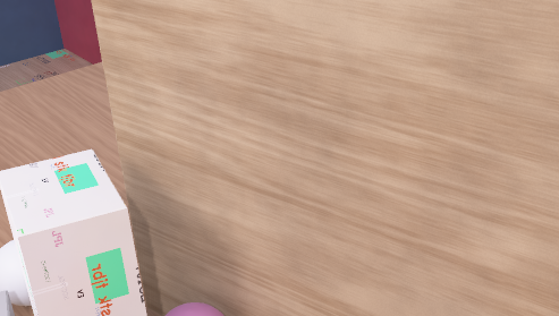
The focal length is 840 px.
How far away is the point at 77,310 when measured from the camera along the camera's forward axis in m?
0.53

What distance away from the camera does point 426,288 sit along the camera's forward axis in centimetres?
47.0

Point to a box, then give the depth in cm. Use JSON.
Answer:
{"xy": [81, 280], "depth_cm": 52.6}

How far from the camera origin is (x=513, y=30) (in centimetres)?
37.4

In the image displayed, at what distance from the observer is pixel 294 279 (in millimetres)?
545

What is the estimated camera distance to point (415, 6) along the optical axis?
403 millimetres

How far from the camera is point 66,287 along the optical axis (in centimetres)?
52.3

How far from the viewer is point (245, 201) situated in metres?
0.55
